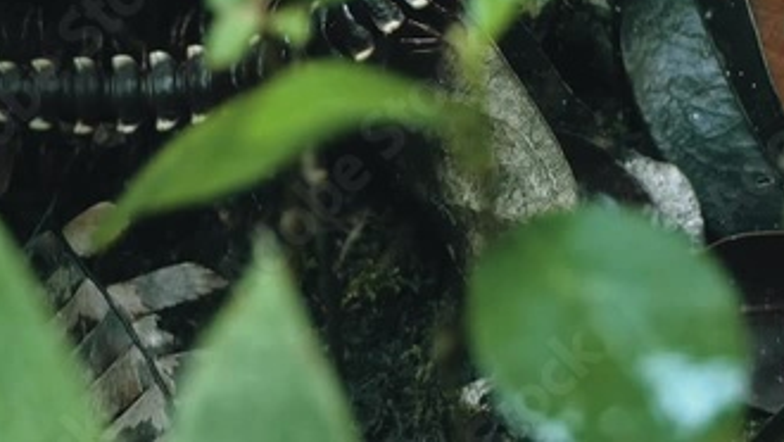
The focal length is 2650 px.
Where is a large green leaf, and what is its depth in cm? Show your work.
Position in the image: (276, 131)
Endpoints: (100, 236), (419, 84)
Size in the image = √((419 - 100)² + (236 - 84)²) = 353 px
Physical size ≈ 5.2 cm
Distance = focal length × physical size / size in the image = 2650 × 5.2 / 353 = 39.0 cm
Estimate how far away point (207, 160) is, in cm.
39.1
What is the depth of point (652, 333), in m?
0.397
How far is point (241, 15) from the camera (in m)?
0.395
